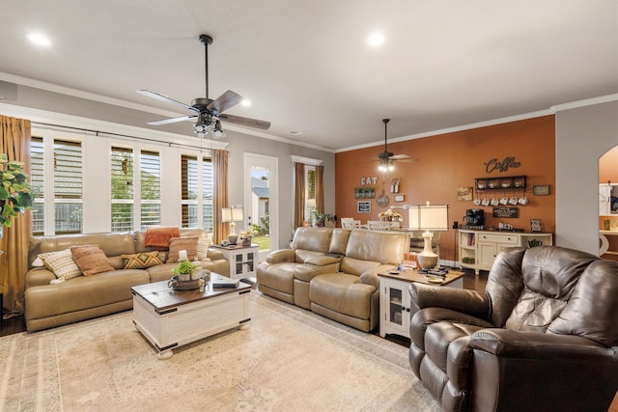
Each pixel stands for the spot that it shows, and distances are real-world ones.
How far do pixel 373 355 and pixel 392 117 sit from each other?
4189 millimetres

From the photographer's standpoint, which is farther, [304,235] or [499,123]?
[499,123]

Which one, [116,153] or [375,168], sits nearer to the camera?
[116,153]

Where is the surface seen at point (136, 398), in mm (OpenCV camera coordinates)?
(-1195, 1332, 1931)

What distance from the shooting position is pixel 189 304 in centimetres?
260

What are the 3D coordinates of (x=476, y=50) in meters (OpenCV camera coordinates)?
(1.78, -1.65, 2.95)

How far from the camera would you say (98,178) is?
13.7ft

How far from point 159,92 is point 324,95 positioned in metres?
2.40

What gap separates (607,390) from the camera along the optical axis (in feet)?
4.72

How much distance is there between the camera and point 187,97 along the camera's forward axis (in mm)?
4270

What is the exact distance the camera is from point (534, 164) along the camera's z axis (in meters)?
5.05

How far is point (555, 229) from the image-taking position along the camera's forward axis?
479 cm

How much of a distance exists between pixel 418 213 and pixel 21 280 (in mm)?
4783

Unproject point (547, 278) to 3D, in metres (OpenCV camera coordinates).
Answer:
(1.64, 0.50, 1.91)

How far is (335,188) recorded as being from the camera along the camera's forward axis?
8266 millimetres

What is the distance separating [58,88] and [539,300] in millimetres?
5799

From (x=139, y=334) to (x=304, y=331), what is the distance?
5.63ft

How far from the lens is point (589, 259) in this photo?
175cm

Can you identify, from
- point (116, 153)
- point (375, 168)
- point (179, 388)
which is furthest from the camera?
point (375, 168)

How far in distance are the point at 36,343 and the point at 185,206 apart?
9.08 feet

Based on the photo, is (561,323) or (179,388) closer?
(561,323)

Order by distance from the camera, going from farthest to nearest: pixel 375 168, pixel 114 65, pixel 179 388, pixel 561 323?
pixel 375 168, pixel 114 65, pixel 179 388, pixel 561 323

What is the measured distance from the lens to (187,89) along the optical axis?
154 inches
